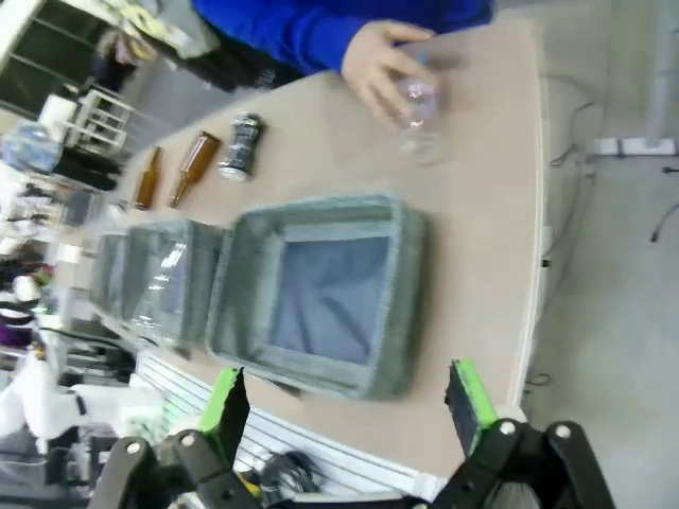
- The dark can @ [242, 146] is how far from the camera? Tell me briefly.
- 69.2 cm, roughly.
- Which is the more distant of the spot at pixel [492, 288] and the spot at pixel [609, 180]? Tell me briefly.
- the spot at pixel [609, 180]
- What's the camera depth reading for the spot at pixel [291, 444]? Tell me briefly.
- 67.8 cm from the camera.
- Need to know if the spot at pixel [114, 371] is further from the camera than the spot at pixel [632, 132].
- Yep.
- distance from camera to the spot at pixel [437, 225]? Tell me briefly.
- Approximately 44.8 cm.
